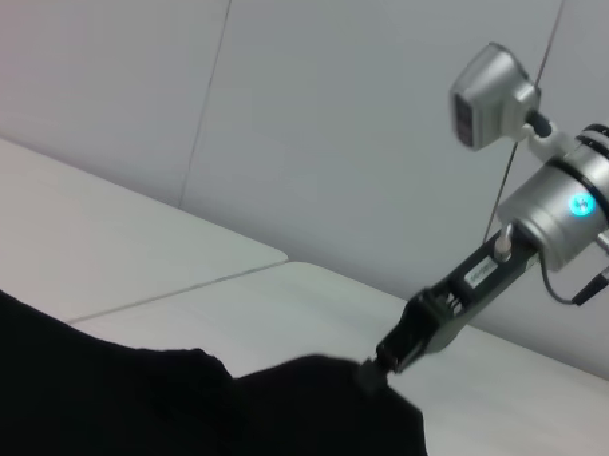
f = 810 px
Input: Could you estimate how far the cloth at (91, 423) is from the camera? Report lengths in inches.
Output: 17.8 in
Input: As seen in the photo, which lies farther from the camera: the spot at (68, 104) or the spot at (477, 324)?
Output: The spot at (68, 104)
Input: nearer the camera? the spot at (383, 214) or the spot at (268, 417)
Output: The spot at (268, 417)
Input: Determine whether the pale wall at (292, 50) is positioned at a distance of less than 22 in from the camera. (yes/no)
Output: No
